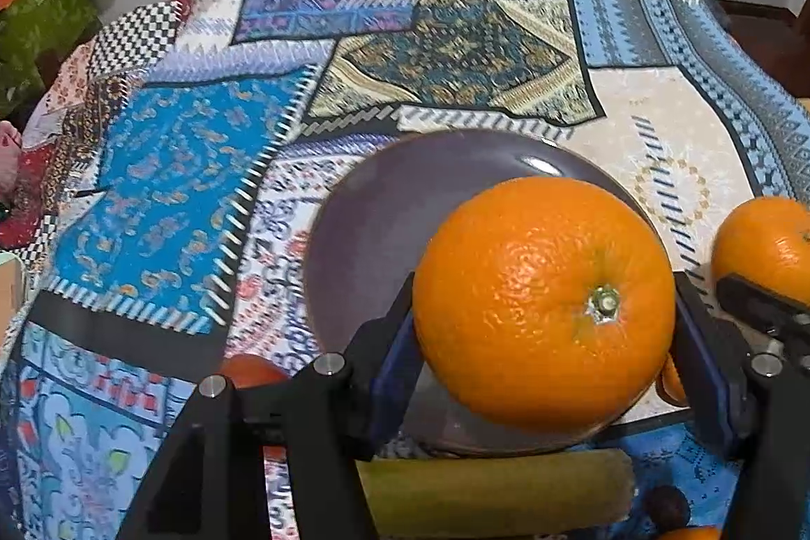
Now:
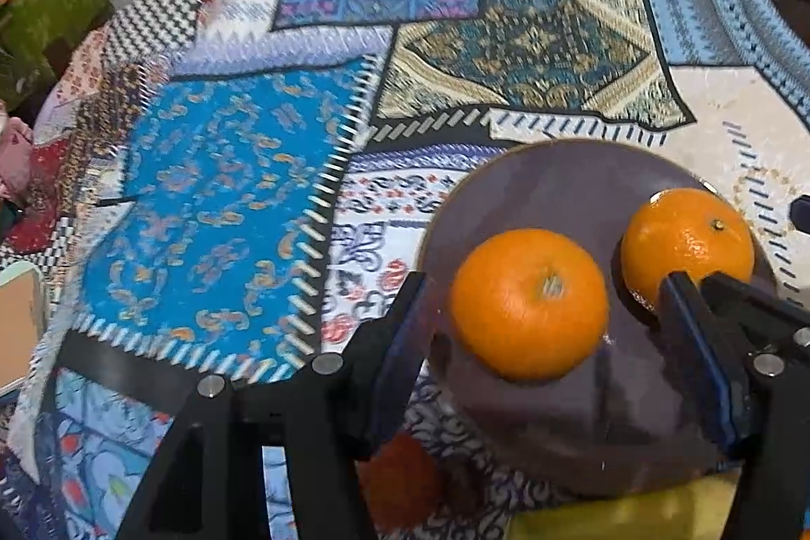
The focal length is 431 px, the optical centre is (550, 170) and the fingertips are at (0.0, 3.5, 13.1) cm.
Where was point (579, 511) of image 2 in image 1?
[423, 467]
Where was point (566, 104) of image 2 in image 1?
[474, 101]
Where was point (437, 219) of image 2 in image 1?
[331, 195]
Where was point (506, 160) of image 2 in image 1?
[404, 146]
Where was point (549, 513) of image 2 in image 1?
[395, 464]
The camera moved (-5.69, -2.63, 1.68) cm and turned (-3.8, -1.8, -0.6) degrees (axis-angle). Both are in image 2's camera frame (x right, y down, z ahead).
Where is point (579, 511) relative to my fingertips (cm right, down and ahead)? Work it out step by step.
In image 1: (423, 467)
Lens distortion: too large to triangulate
Estimated depth ≈ 12.6 cm
Right of the camera ≈ 1.1 cm
Down from the camera ≈ 13.1 cm
From the fingertips = (right, down, depth) - fingertips = (1.1, 13.1, 12.6) - (0.0, 3.5, 13.1) = (1.1, 9.6, -0.5) cm
If I closed now, would that point be between the fingertips? no
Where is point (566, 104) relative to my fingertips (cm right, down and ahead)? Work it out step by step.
In image 1: (474, 101)
Lens distortion: small
Without the rotation = (474, 101) rotated by (3.8, 1.8, 0.6) degrees = (488, 71)
Shift in x = 488 - 566 = -78 px
Pixels from centre = 488 - 550 = -62 px
Depth = (focal length × move right - pixels from centre × move ahead) / shift = (431 × (-5.69) - (-62) × 1.68) / (-78) = (-2452.39 - (-104.16)) / (-78) = -2348.23 / (-78) = 30.1 cm
Right of the camera = (x - centre x) × depth / focal length = (566 - 550) × 30.1 / 431 = 1.1 cm
Down from the camera = (y - centre y) × depth / focal length = (104 - 170) × 30.1 / 431 = -4.6 cm
From the fingertips = (right, down, depth) - fingertips = (1.1, -4.6, 30.1) - (0.0, 3.5, 13.1) = (1.1, -8.1, 17.0) cm
If I closed now, would that point be between the fingertips? no
